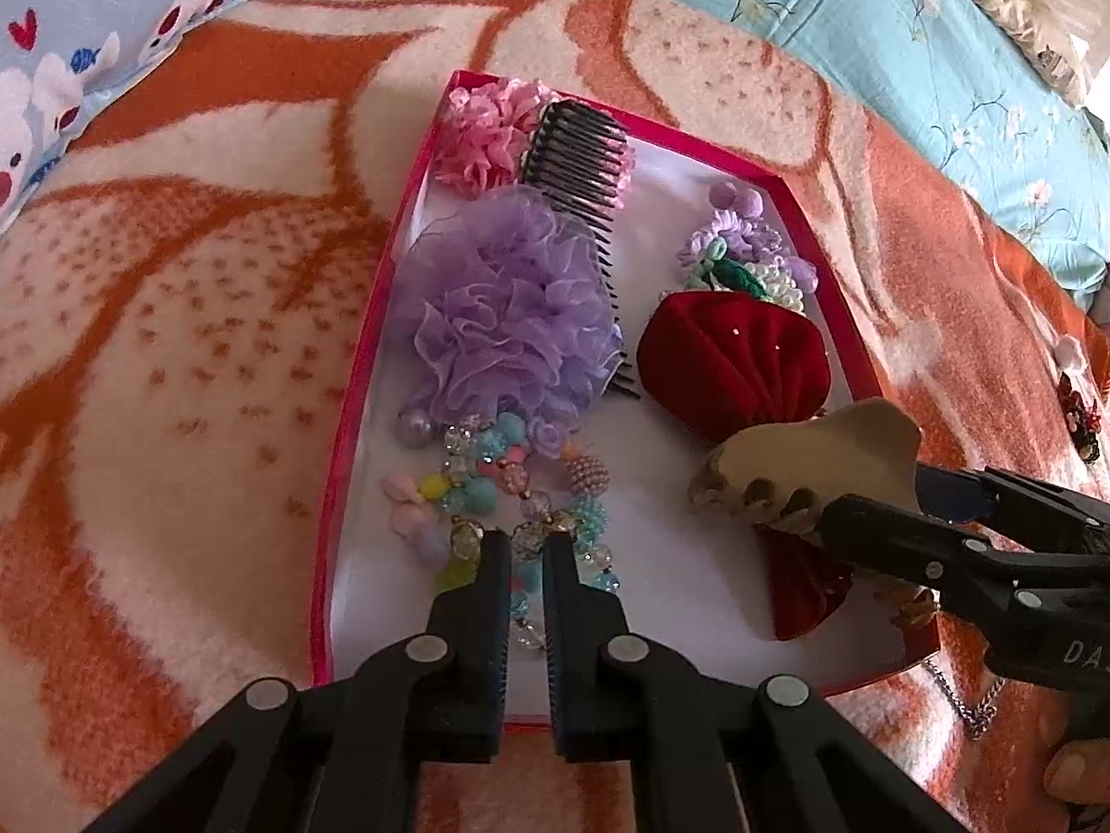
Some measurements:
Measured across, the purple scrunchie near (504,312) comes to 72 millimeters.
Straight-line distance, the pink-rimmed box near (696,586) to the purple scrunchie near (504,312): 104 millimeters.
